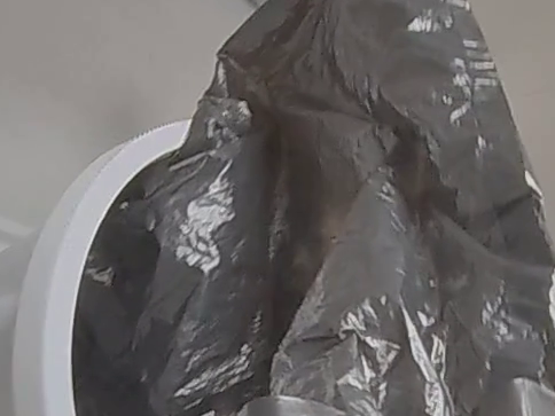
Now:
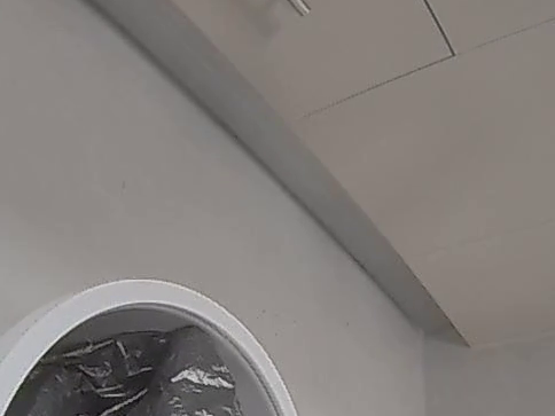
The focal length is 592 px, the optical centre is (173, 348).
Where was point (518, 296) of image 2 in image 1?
[552, 157]
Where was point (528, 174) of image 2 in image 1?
out of view
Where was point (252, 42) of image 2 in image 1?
out of view
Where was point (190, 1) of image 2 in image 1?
out of view
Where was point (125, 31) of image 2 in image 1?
out of view
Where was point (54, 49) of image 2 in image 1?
out of view
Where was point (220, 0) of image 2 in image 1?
out of view
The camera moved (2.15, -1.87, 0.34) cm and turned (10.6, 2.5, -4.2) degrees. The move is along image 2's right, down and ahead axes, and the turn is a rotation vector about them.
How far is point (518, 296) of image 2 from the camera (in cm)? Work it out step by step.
Match in image 1: (552, 157)
Lens distortion: too large to triangulate
Depth by eye ≈ 101.1 cm
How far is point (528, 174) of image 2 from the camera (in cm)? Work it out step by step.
Match in image 1: out of view, so can't triangulate
Depth by eye ≈ 72.2 cm
